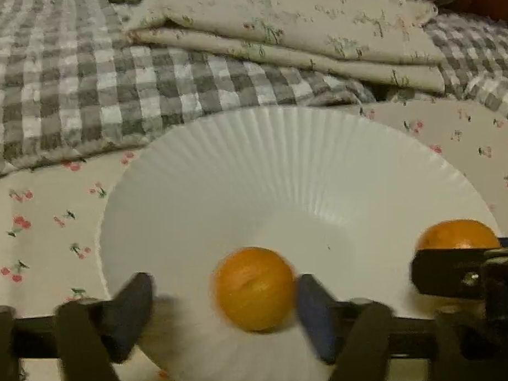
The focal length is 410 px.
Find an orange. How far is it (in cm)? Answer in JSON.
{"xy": [252, 283], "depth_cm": 17.1}
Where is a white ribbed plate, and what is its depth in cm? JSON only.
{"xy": [338, 191], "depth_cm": 25.3}
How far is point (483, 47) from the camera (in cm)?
40.7
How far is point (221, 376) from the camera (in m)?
0.145
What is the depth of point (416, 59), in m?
0.349
